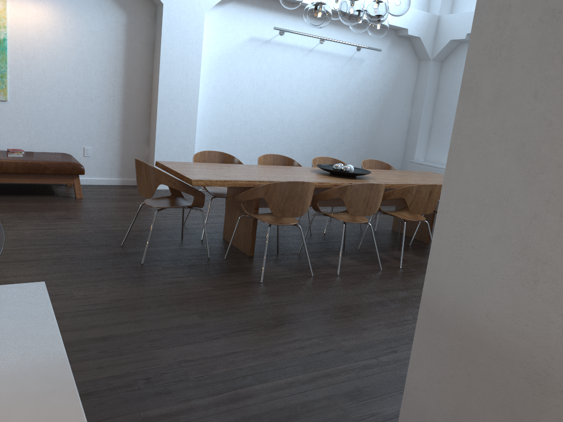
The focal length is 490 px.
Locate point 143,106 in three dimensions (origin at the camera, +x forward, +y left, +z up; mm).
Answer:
(7031, 1994, 1502)

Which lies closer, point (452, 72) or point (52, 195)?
point (52, 195)

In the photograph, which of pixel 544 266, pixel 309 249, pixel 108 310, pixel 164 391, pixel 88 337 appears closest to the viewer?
pixel 544 266

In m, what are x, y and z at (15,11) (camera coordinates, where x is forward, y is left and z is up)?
(5.97, 3.26, 2.45)

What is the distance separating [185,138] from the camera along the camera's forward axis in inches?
282

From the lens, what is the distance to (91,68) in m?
6.57

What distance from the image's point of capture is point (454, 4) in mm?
9144

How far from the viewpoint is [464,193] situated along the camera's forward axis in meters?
1.69

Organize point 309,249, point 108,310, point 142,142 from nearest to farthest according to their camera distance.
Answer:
point 108,310 < point 309,249 < point 142,142

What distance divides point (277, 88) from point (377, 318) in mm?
5425

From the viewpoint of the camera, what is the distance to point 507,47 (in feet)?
5.05

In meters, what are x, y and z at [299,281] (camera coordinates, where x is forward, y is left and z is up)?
(4.05, -0.15, -0.59)

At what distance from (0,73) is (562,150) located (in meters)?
6.50

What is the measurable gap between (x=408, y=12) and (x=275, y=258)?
6.21 m

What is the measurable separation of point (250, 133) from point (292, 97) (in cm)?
97

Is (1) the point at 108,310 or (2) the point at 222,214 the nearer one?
(1) the point at 108,310

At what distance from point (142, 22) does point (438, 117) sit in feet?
18.9

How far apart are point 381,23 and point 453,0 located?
4835 millimetres

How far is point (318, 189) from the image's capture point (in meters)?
5.11

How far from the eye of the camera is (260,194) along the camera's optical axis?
389cm

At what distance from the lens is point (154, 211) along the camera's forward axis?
5798 mm

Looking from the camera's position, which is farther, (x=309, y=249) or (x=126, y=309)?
(x=309, y=249)

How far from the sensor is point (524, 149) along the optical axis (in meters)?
1.50
